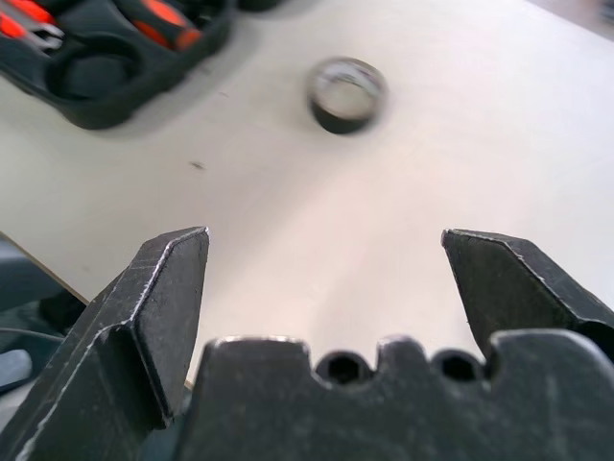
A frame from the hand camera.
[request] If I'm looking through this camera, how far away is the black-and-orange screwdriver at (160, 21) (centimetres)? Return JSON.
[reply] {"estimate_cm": 24}
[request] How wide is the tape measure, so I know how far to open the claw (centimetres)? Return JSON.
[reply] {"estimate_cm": 5}
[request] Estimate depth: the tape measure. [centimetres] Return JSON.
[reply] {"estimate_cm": 24}
